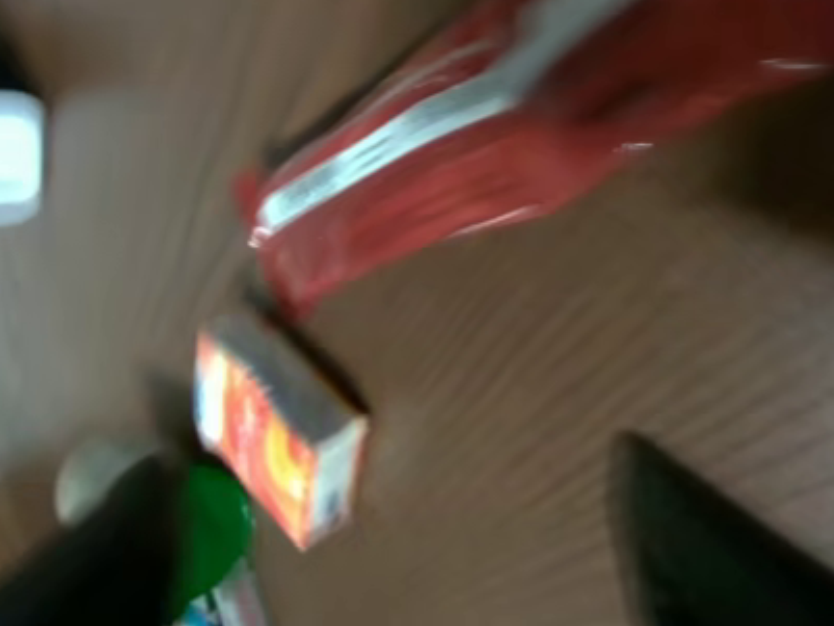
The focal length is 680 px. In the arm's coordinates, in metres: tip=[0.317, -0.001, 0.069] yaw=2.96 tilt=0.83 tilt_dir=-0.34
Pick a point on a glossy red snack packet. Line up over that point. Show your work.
Glossy red snack packet: at (660, 17)
Going straight down, the gripper lands at: (658, 334)
Gap right in the picture ≈ 0.001 m
Gap up in the picture ≈ 0.065 m
Picture right, in the arm's axes = (cos(yaw), sin(yaw)) = (cos(2.96), sin(2.96)) = (-0.984, 0.181)
Picture up, in the arm's axes = (-sin(yaw), cos(yaw)) = (-0.181, -0.984)
Move = gap right × picture right + gap up × picture up = 0.001 × (-0.984, 0.181) + 0.065 × (-0.181, -0.984) = (-0.013, -0.064) m
New position = tip + move = (0.317, -0.001) + (-0.013, -0.064) = (0.304, -0.065) m
Distance to move = √((-0.013)² + (-0.064)²) = 0.065 m
Lined up already (within 0.02 m)? 0.065 ≥ 0.02, so no
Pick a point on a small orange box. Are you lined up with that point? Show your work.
Small orange box: at (279, 423)
Going straight down, the gripper lands at: (658, 334)
Gap right in the picture ≈ -0.111 m
Gap up in the picture ≈ -0.062 m
Picture right, in the arm's axes = (cos(yaw), sin(yaw)) = (cos(2.96), sin(2.96)) = (-0.984, 0.181)
Picture up, in the arm's axes = (-sin(yaw), cos(yaw)) = (-0.181, -0.984)
Move = gap right × picture right + gap up × picture up = -0.111 × (-0.984, 0.181) + (-0.062) × (-0.181, -0.984) = (0.120, 0.041) m
New position = tip + move = (0.317, -0.001) + (0.120, 0.041) = (0.437, 0.040) m
Distance to move = √(0.120² + 0.041²) = 0.127 m
Lined up (within 0.02 m)? 0.127 ≥ 0.02, so no
